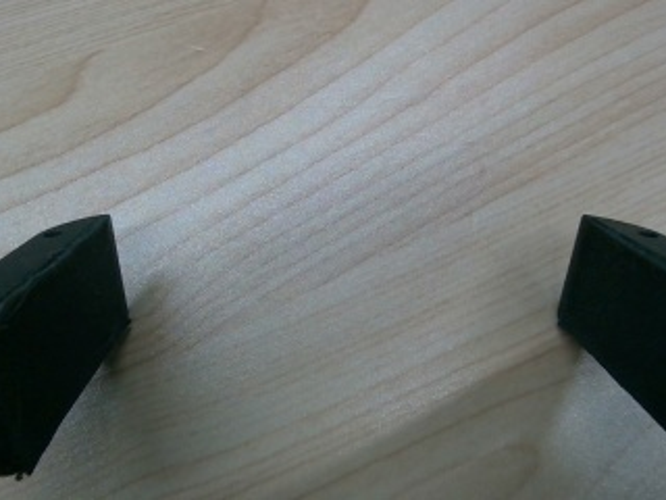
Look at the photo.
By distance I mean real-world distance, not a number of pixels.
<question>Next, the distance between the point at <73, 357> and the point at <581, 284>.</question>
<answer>8.7 centimeters</answer>
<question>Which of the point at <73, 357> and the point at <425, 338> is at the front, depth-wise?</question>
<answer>the point at <73, 357></answer>
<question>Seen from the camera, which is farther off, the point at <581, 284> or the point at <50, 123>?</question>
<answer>the point at <50, 123></answer>
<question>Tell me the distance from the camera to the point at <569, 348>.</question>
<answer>9.8 centimeters</answer>
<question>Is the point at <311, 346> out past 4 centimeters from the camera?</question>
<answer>yes</answer>
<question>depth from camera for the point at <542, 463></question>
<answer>8.9 centimeters</answer>
